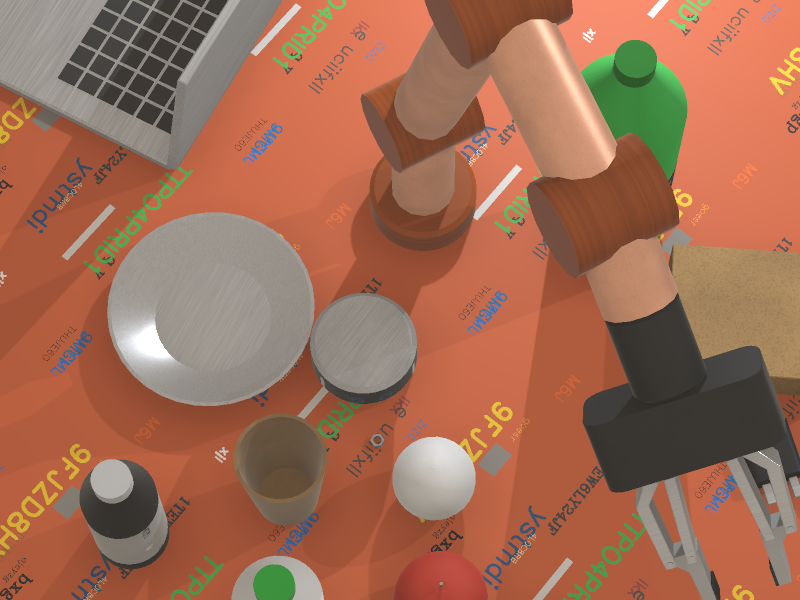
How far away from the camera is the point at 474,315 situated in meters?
2.062

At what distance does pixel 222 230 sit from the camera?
207.1cm

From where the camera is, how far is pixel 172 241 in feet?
6.787

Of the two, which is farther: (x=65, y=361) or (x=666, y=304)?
(x=65, y=361)

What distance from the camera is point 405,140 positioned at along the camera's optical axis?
1900mm

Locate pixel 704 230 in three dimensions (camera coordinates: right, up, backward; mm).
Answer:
(249, 57, -2086)

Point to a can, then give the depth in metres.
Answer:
(363, 348), 2.015 metres

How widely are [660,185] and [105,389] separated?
63.6 cm

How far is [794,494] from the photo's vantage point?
6.544 ft

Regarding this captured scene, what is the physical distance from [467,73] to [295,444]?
0.409 metres

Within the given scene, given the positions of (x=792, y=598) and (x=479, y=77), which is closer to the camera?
(x=479, y=77)

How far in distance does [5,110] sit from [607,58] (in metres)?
0.553

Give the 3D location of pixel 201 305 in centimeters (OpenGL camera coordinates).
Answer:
(-16.1, -0.4, -206.3)

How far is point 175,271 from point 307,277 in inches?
4.37

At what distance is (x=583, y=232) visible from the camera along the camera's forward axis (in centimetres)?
155.7

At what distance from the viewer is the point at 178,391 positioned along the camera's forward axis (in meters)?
2.019

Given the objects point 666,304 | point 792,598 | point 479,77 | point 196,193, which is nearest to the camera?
point 666,304

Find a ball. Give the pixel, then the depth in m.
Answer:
(434, 478), 1.946 m

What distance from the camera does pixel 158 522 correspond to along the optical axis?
76.11 inches
